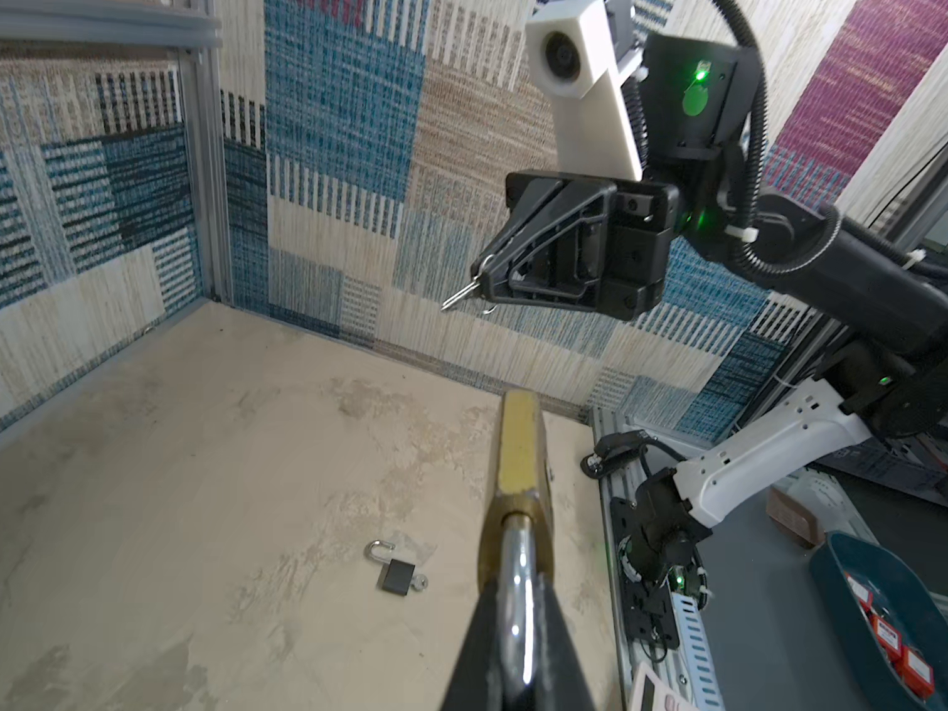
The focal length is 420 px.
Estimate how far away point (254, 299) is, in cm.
78.1
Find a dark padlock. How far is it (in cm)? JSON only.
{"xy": [400, 578], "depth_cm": 47.1}
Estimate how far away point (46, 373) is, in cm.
51.0
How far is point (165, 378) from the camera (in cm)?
57.5
